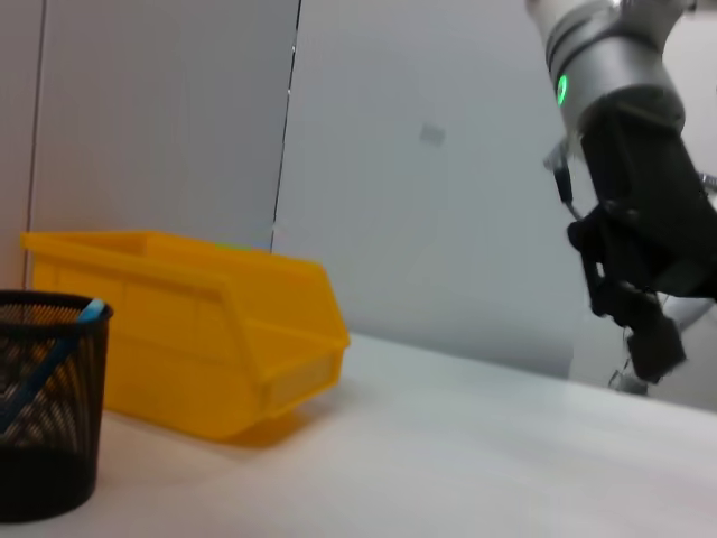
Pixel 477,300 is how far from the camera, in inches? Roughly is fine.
About 33 inches from the camera.

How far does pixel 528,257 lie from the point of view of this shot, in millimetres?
825 millimetres, roughly.

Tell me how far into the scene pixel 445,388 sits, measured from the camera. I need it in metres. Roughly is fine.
Looks like 0.69 metres.

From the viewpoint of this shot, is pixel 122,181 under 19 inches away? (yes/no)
no

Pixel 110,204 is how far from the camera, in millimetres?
Close to 620 millimetres.

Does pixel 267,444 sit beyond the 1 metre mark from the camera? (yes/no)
no

